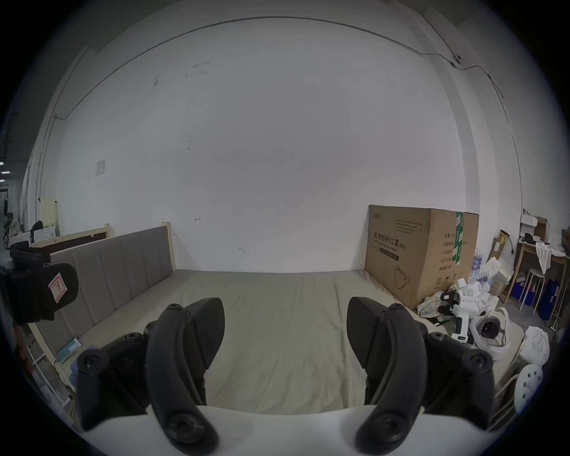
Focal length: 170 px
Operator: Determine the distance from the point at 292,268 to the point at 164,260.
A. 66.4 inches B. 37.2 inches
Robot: B. 37.2 inches
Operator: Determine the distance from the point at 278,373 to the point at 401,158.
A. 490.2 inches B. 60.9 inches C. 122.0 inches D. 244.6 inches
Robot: B. 60.9 inches
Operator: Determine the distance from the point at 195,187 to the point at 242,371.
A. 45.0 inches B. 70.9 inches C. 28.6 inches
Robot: A. 45.0 inches
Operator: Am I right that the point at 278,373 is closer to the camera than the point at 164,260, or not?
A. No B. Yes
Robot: B. Yes
